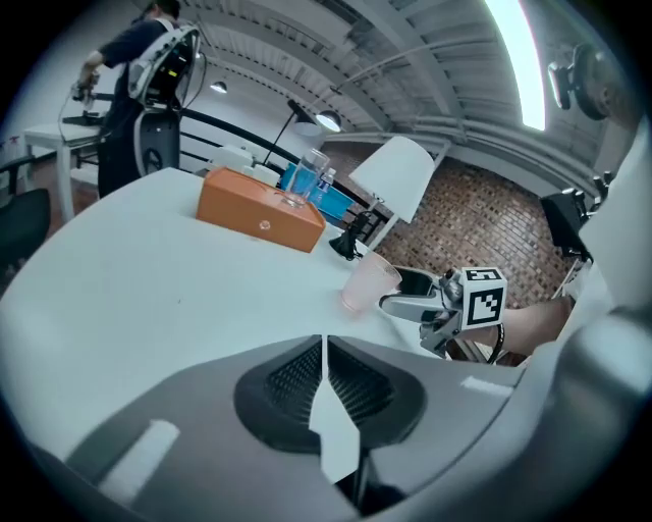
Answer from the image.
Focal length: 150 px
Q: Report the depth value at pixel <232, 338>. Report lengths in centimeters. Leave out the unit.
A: 12.7
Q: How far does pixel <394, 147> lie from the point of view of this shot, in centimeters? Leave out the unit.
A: 31.1
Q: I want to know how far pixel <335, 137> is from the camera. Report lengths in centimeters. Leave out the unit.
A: 445.0
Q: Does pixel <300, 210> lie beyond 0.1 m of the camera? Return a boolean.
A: True
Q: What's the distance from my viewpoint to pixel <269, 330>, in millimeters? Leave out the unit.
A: 158
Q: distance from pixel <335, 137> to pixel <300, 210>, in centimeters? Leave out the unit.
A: 585.2
